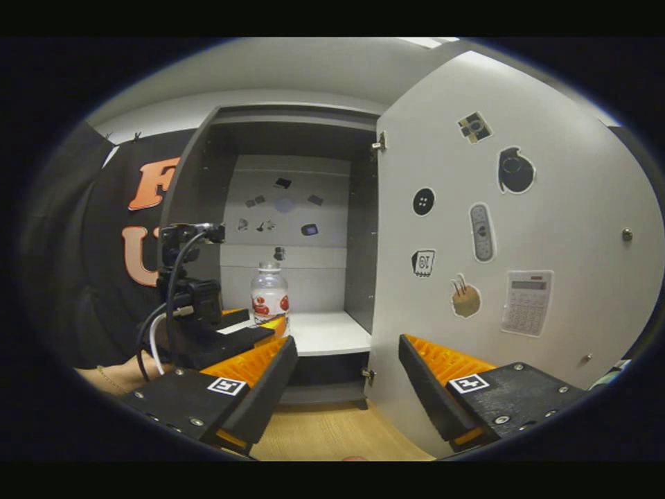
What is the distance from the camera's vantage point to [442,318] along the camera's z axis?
0.21 meters

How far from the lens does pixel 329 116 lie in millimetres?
451

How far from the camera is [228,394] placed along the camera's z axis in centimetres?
6.3

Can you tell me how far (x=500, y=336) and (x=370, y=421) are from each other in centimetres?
50.4

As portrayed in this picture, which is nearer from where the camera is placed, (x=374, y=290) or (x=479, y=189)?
(x=479, y=189)

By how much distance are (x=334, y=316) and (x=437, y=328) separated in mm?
427

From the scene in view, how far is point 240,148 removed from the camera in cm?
55.4

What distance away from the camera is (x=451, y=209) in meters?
0.21

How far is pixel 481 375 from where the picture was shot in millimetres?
65

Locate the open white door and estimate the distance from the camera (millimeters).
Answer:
(524, 207), 117 millimeters

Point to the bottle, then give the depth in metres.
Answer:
(268, 295), 0.354 metres

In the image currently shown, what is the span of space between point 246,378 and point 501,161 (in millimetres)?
252

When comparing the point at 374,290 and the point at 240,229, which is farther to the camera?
the point at 240,229

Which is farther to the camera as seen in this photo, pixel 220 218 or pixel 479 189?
pixel 220 218

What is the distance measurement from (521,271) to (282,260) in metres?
0.58

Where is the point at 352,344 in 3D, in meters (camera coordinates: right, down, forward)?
(0.038, 0.220, 0.410)

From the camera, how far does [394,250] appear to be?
1.092 ft

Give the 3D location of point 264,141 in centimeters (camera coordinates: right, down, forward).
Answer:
(-18.9, -33.8, 52.0)

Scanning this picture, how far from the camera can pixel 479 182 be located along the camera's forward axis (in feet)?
0.54

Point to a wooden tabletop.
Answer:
(330, 434)
